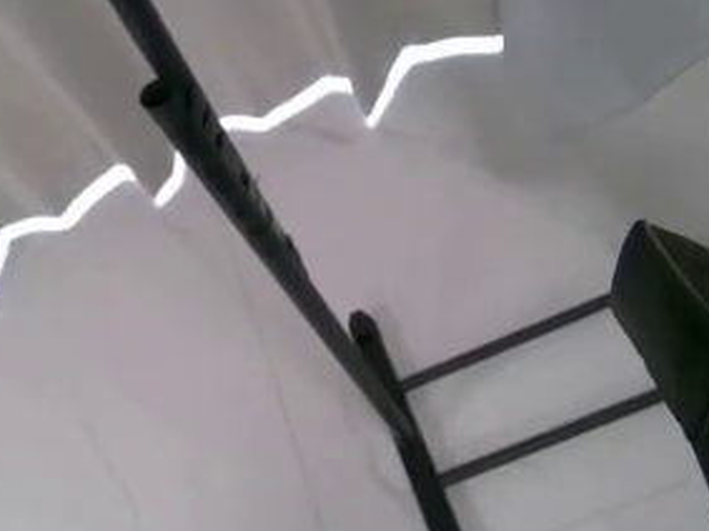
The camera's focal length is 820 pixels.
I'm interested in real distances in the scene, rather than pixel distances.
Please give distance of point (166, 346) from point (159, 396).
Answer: ~0.3 ft
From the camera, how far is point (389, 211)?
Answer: Somewhere near 4.4 ft.
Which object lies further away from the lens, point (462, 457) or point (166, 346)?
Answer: The more distant is point (166, 346).
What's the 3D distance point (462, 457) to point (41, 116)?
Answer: They're about 2.7 ft apart.
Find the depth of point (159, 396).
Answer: 4.1 ft, roughly.
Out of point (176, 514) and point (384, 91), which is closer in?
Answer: Point (176, 514).
